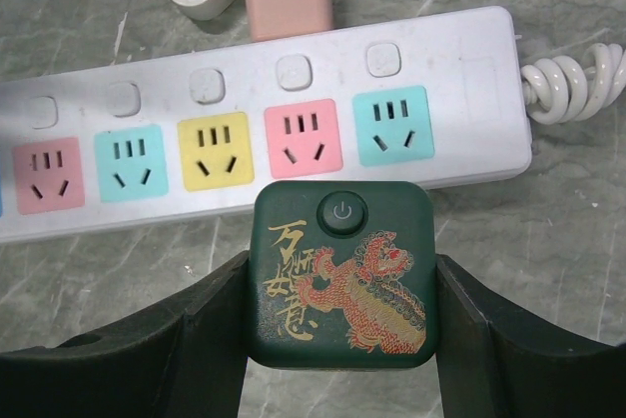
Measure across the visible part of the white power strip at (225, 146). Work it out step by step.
Actual size ≈ 7.5 cm
Endpoints: (213, 50), (234, 209)
Size in pixels = √((234 − 213)² + (209 − 50)²) = 160 px
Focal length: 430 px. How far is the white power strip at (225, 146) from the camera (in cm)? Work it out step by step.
Depth = focal length × actual size / size in pixels = 430 × 7.5 / 160 = 20.2 cm
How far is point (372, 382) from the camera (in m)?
0.227
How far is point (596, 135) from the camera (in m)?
0.223
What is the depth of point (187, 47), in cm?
23.6
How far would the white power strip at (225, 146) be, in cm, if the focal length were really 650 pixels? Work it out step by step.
Depth = focal length × actual size / size in pixels = 650 × 7.5 / 160 = 30.5 cm
